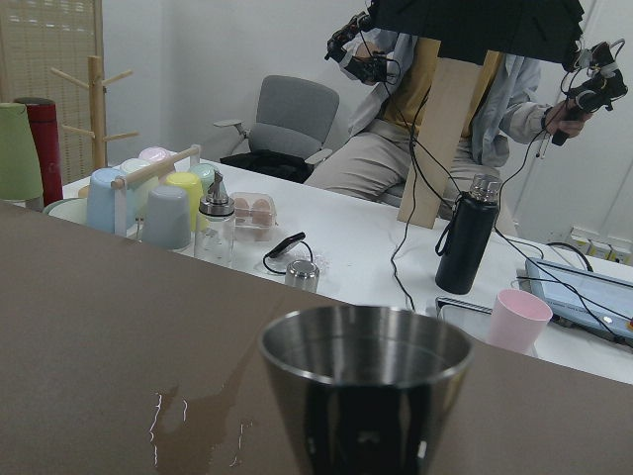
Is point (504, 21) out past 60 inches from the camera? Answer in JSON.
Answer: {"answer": false}
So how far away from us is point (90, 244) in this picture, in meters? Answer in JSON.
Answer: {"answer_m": 0.629}
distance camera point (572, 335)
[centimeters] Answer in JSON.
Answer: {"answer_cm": 82.3}
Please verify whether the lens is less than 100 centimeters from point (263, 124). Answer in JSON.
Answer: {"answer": false}
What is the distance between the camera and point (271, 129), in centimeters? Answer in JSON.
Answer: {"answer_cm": 235.9}
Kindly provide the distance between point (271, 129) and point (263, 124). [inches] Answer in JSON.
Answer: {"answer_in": 2.4}
